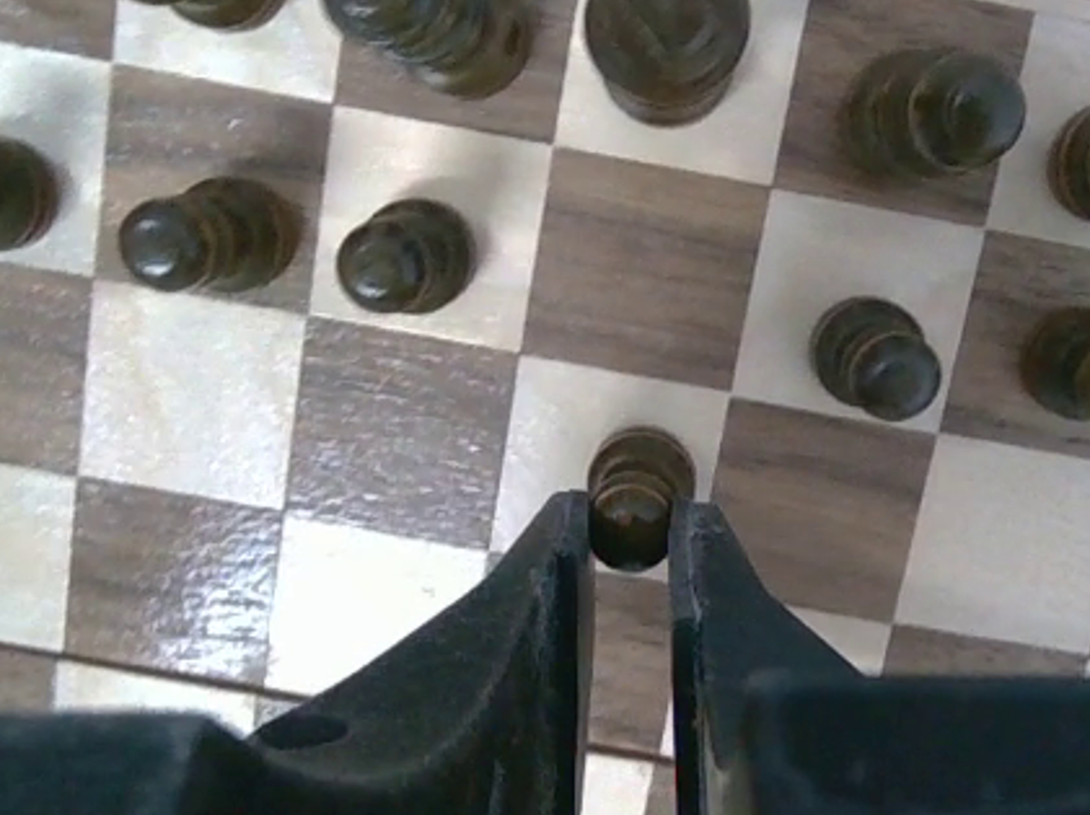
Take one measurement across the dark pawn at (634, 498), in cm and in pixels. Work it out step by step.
Actual size ≈ 1.4 cm
Endpoints: (591, 498), (692, 498)
Size in the image = 692 − 591 = 101 px
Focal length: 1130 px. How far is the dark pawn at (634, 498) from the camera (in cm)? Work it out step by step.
Depth = focal length × actual size ÷ size in the image = 1130 × 1.4 ÷ 101 = 15.7 cm
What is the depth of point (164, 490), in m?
0.16
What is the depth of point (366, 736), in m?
0.07
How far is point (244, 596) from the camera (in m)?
0.17
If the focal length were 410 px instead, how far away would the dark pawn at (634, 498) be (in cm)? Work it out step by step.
Depth = focal length × actual size ÷ size in the image = 410 × 1.4 ÷ 101 = 5.7 cm
